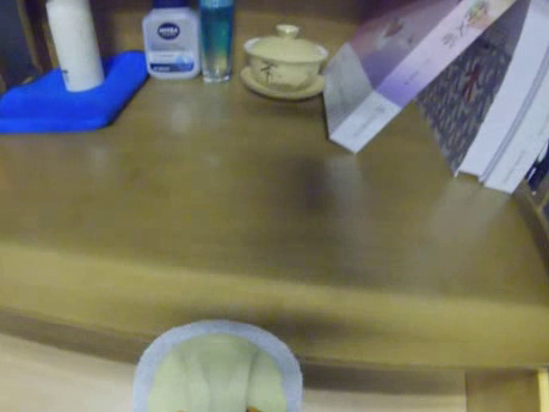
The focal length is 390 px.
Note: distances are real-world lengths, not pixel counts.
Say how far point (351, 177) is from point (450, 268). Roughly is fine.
about 4 in
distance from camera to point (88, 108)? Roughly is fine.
about 13 in
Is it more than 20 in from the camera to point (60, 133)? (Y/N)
N
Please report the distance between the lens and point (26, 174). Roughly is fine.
about 11 in
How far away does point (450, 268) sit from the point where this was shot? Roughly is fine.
about 10 in
